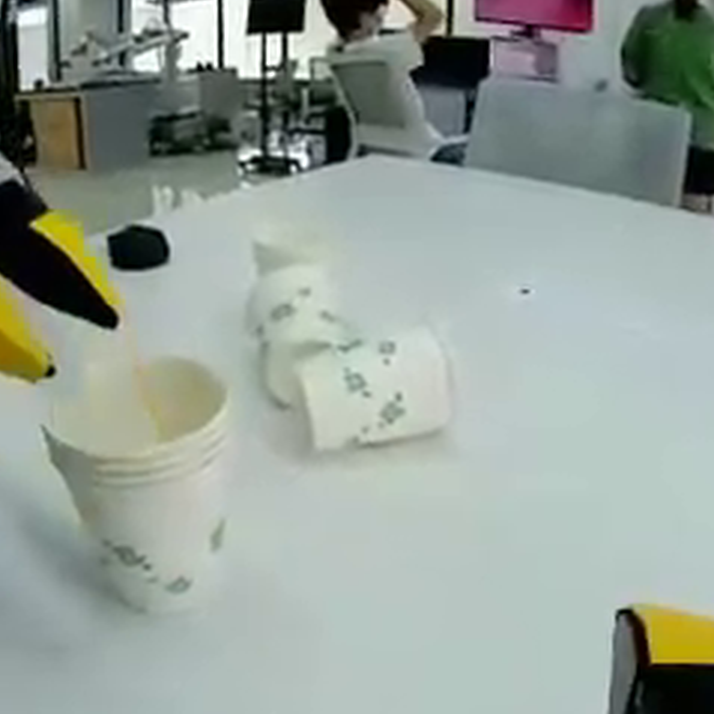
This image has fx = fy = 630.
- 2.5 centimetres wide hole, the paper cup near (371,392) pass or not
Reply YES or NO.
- NO.
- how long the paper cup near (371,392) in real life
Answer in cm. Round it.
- The object referred to as the paper cup near (371,392) is roughly 8 centimetres long.
